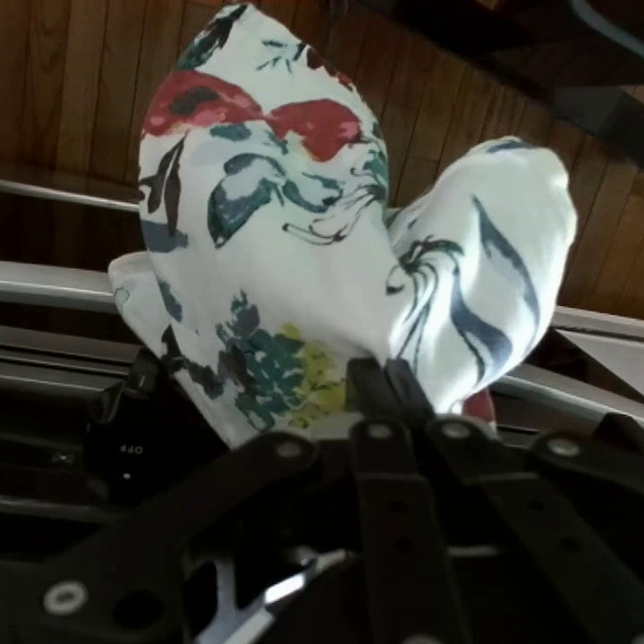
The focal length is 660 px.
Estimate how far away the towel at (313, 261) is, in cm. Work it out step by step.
Actual span ≈ 11.3 cm
Opposite edges: (139, 177), (521, 362)
Apparent span = √((521 - 139)² + (362 - 177)²) = 424 px
Distance from the camera = focal length · actual span / apparent span = 660 · 11.3 / 424 = 17.6 cm
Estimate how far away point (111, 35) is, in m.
1.01
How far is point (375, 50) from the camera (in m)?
1.03
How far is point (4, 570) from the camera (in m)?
0.22
